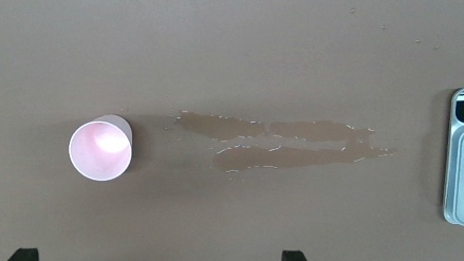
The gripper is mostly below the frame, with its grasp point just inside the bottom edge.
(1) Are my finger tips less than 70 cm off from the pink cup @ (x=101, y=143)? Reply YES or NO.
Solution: YES
